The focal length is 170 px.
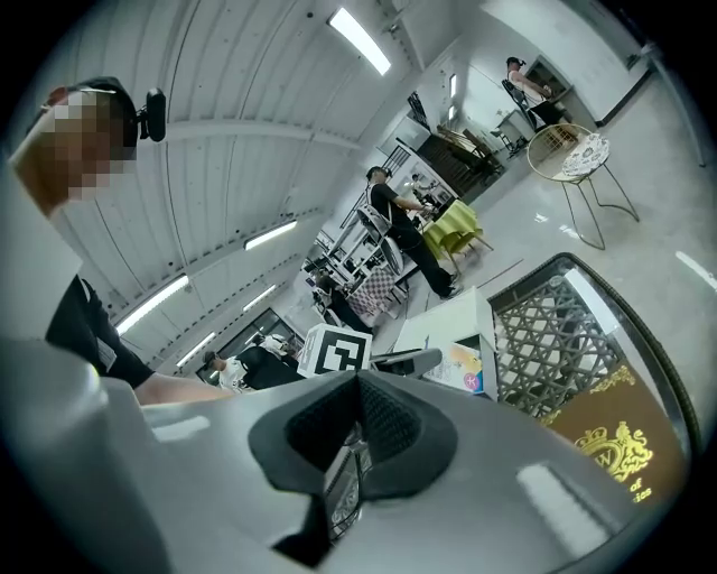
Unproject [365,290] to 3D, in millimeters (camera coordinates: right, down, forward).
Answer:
(93, 57, 2528)

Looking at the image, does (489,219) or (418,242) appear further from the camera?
(489,219)

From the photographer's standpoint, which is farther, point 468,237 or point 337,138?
point 337,138

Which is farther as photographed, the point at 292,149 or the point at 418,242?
the point at 292,149

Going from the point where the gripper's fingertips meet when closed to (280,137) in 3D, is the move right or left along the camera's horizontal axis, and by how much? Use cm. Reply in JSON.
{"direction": "left", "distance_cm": 97.7}

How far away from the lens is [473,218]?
1.523 meters

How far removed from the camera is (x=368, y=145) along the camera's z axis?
2.802 meters

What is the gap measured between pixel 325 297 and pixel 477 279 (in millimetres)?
2046

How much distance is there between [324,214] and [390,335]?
11.072ft

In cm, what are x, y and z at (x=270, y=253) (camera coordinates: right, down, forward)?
(-214.6, -80.1, 377.6)

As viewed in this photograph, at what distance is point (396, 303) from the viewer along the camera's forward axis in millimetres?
2863

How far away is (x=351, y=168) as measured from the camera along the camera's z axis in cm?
321.5

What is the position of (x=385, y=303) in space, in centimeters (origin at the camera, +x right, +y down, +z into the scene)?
(40.4, 24.7, 256.8)

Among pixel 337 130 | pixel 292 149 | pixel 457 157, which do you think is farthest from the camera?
pixel 457 157

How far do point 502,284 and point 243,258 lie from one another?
13.066 feet

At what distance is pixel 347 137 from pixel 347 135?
0.057 m

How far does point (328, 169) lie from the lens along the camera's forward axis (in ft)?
9.882

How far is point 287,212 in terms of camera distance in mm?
2936

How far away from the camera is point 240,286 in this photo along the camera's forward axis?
142.13 inches

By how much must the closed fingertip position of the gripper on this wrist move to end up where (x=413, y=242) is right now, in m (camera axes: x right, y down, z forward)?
(0.546, -0.494, 1.503)

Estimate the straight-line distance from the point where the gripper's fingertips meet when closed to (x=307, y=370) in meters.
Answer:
0.097

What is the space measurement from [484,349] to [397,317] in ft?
7.652

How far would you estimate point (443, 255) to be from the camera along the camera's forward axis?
188.6 cm

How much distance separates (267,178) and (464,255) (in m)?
3.021

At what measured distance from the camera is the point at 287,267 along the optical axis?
456.5 cm

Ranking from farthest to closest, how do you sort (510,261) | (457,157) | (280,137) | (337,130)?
(457,157), (337,130), (280,137), (510,261)

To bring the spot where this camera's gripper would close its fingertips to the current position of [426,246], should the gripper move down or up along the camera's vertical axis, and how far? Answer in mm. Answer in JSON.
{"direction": "up", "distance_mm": 473}
